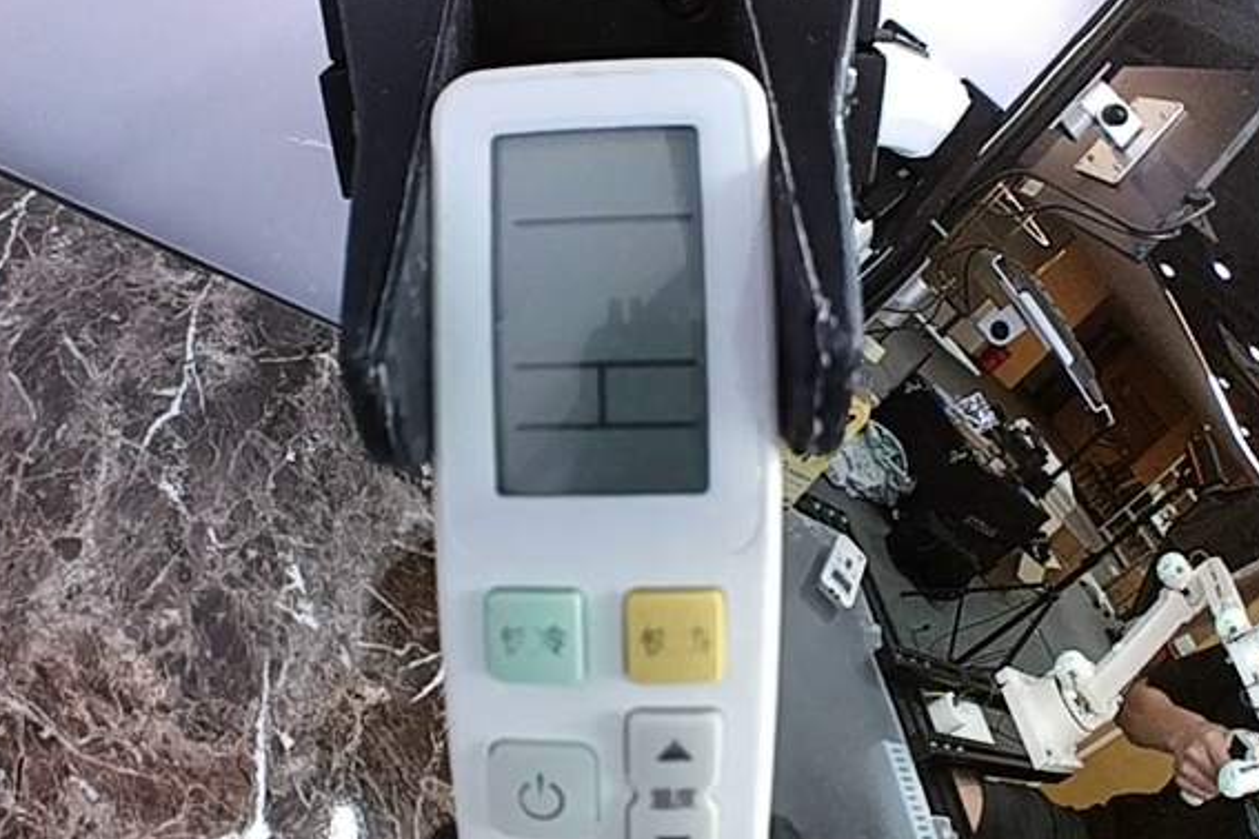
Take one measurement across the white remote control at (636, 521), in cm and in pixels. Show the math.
Real size ≈ 3.5 cm
Opposite edges: (438, 524), (780, 519)
Size in pixels = √((780 − 438)² + (524 − 519)²) = 342 px
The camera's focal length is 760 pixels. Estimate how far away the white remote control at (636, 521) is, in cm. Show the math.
Distance from the camera = focal length × real size / size in pixels = 760 × 3.5 / 342 = 7.8 cm
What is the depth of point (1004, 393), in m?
4.21
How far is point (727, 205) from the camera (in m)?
0.07
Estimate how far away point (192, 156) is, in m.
0.54
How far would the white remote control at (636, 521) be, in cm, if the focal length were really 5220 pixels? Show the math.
Distance from the camera = focal length × real size / size in pixels = 5220 × 3.5 / 342 = 53.4 cm
